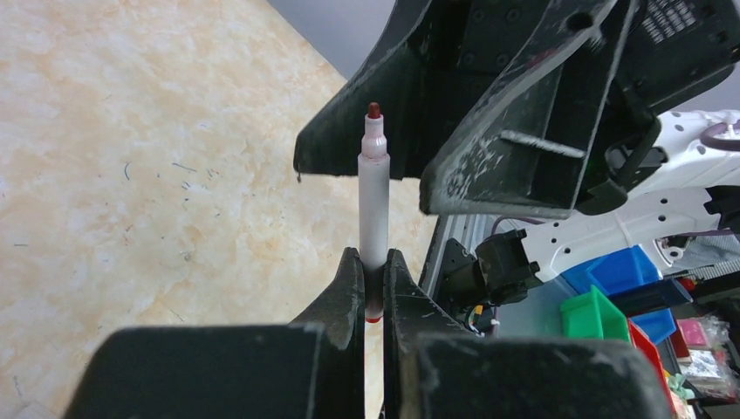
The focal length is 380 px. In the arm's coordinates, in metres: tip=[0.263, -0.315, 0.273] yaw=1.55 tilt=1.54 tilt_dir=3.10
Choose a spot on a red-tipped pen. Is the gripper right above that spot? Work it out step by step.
Red-tipped pen: pixel (373, 201)
Where the gripper would land: (376, 258)
Error right in the picture ≈ -0.025 m
Error up in the picture ≈ -0.006 m (measured parallel to the ground, though from here the point appears above the landing spot)
Picture right, in the arm's axes = (cos(yaw), sin(yaw)) = (cos(1.55), sin(1.55)) = (0.021, 1.000)
Picture up, in the arm's axes = (-sin(yaw), cos(yaw)) = (-1.000, 0.021)
Move = error right · picture right + error up · picture up = -0.025 · (0.021, 1.000) + (-0.006) · (-1.000, 0.021) = (0.005, -0.025) m
Target = tip + move = (0.263, -0.315) + (0.005, -0.025) = (0.268, -0.340) m
Distance to move = √(0.005² + (-0.025)²) = 0.025 m
Lined up (within 0.02 m)? 0.025 ≥ 0.02, so no
